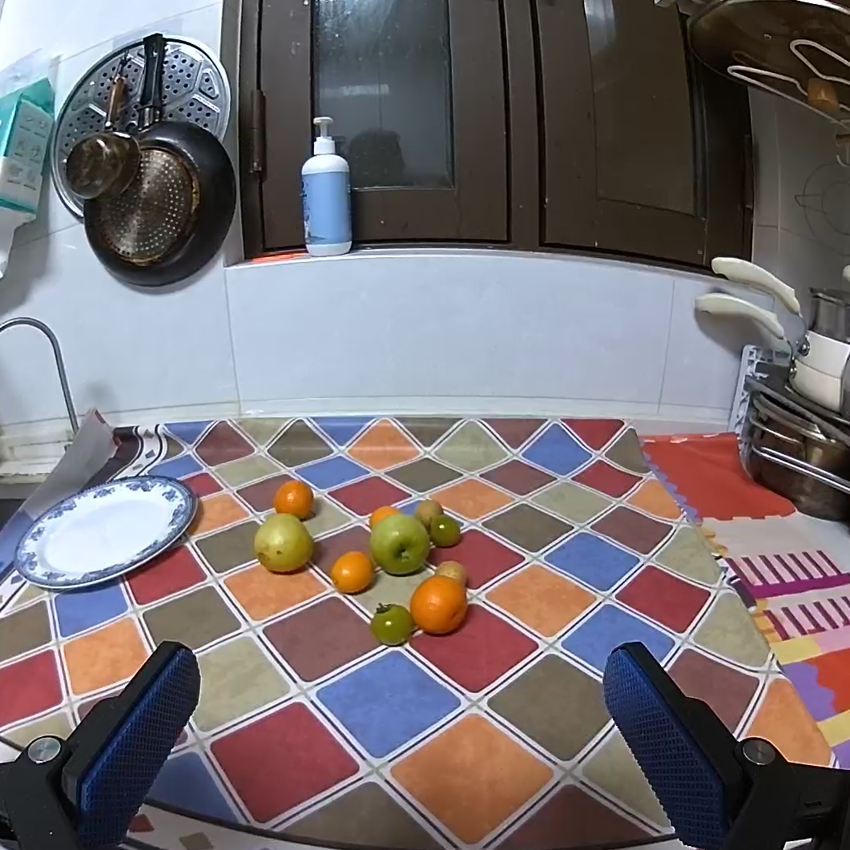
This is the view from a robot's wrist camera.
(1) need width of the big orange at <436, 606>
Roughly is fine.
Solution: 0.04 meters
(2) What width must the gripper clear to close on the green apple at <400, 541>? Roughly is fine.
Solution: 0.05 meters
(3) Work out how far the big orange at <436, 606> is from the camera's viewpoint. Roughly is fine.
Solution: 0.33 meters
